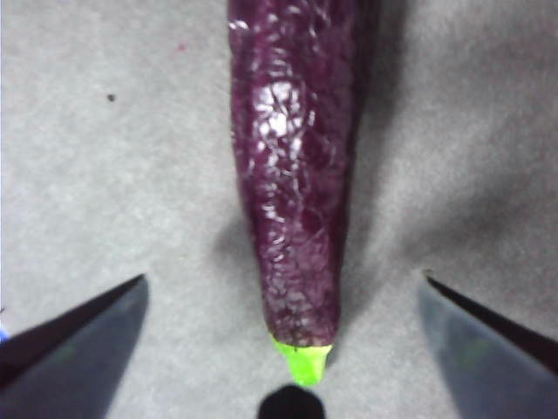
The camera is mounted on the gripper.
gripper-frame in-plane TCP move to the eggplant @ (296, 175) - right 3 millimetres; up 42 millimetres
